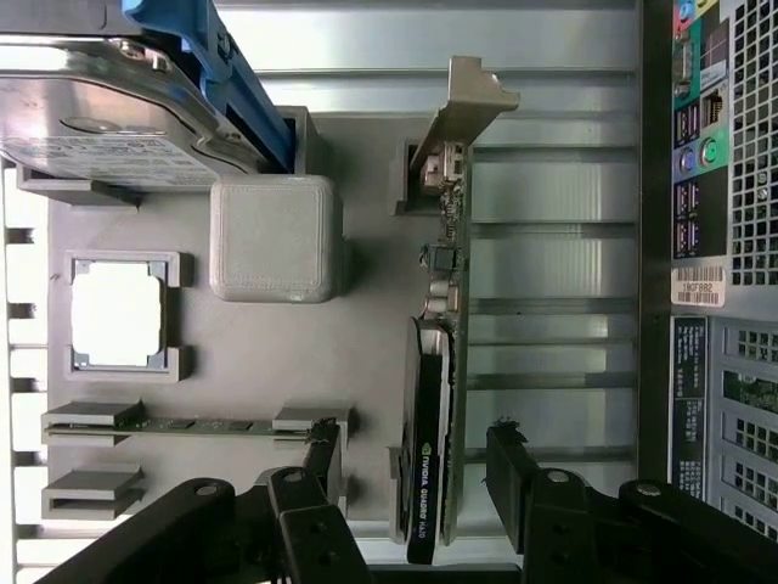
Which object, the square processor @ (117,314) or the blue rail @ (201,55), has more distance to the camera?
The square processor is further away.
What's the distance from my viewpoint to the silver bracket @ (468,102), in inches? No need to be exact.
Looks like 5 in.
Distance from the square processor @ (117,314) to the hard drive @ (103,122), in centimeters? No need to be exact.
About 13 cm apart.
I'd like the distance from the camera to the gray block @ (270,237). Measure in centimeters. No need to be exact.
About 11 cm from the camera.
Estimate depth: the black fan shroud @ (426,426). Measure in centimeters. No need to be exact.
The black fan shroud @ (426,426) sits about 17 cm away.
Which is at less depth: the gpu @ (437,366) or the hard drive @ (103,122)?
The hard drive sits closer.
